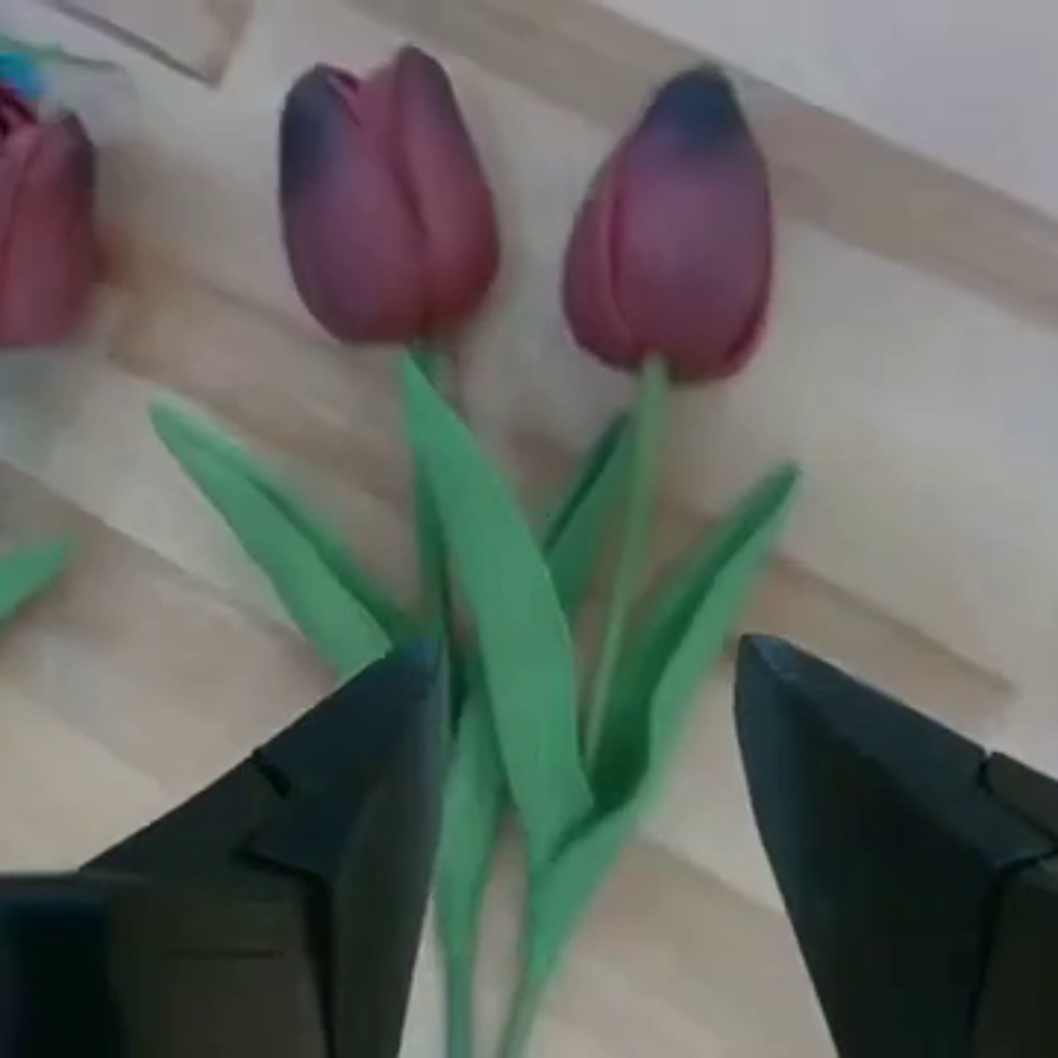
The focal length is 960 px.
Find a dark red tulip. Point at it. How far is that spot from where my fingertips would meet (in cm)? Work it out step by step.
Where the fingertips would meet: at (615, 686), depth: about 10.9 cm
Dark red tulip: at (674, 233), depth: about 14.5 cm
Forward = object depth - fingertip depth = 14.5 - 10.9 = 3.6 cm
Right of the fingertips: about 1.2 cm
Down from the fingertips: about -6.2 cm
Distance = sqrt(forward^2 + right^2 + down^2) = sqrt(3.6^2 + 1.2^2 + (-6.2)^2) = 7.3 cm
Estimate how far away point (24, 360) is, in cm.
19.6
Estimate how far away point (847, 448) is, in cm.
17.0
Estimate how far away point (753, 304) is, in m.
0.15
